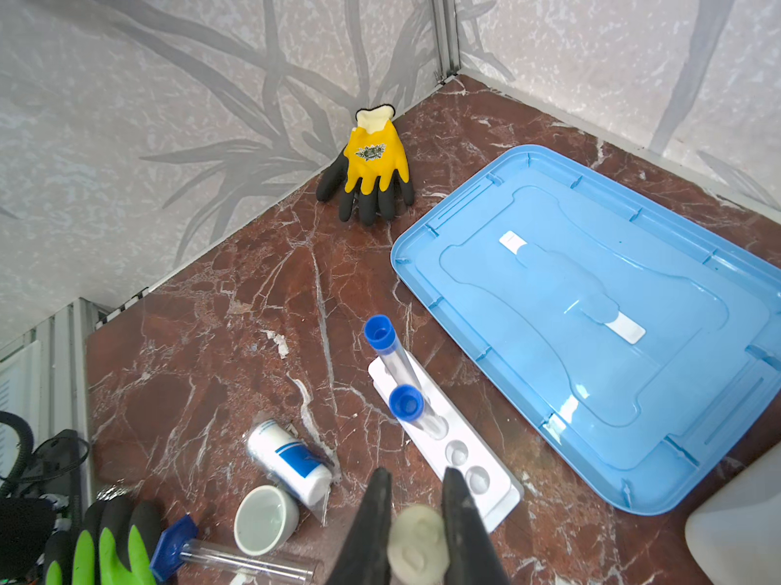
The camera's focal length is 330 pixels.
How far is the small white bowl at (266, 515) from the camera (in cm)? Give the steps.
Real size: about 4.8 cm
Edge pixels: (241, 503), (286, 540)
Size in pixels = sqrt((286 - 241)^2 + (540 - 503)^2) = 58 px
Depth = focal length * real size / size in pixels = 330 * 4.8 / 58 = 27.3 cm
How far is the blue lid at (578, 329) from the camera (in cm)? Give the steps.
Real size: about 25.1 cm
Edge pixels: (509, 400), (687, 219)
Size in pixels = sqrt((687 - 509)^2 + (400 - 219)^2) = 254 px
Depth = focal length * real size / size in pixels = 330 * 25.1 / 254 = 32.6 cm
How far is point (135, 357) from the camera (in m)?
0.43
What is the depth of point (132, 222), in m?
0.50
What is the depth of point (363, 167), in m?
0.46
